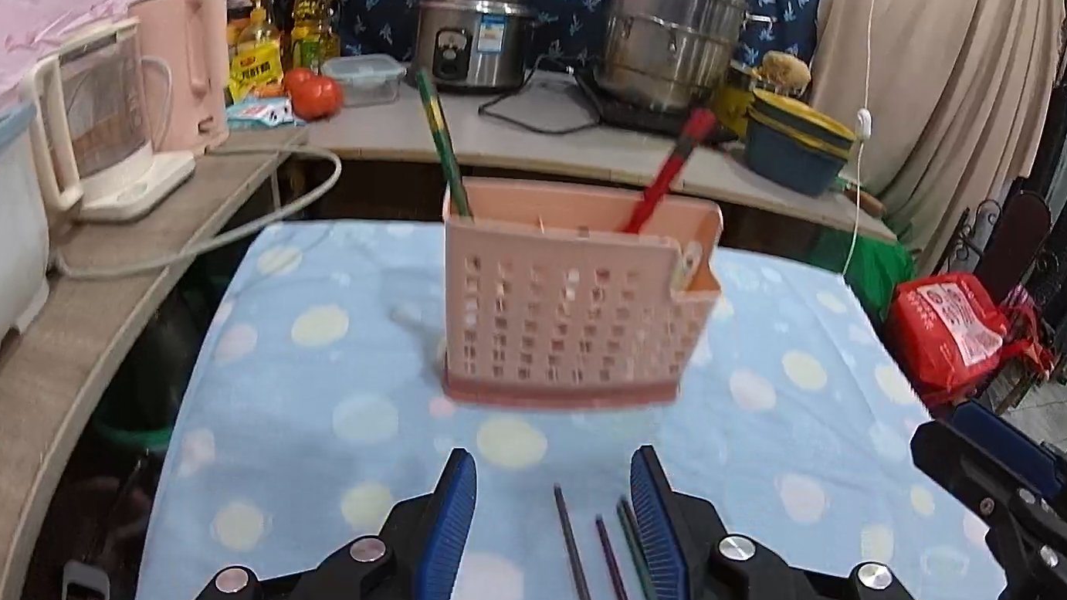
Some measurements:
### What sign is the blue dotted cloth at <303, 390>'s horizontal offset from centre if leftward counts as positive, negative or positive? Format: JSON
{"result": "positive"}

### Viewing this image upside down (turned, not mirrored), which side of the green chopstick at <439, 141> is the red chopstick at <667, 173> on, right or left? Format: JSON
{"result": "left"}

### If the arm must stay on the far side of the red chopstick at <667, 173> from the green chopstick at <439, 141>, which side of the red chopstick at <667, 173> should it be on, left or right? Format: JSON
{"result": "right"}

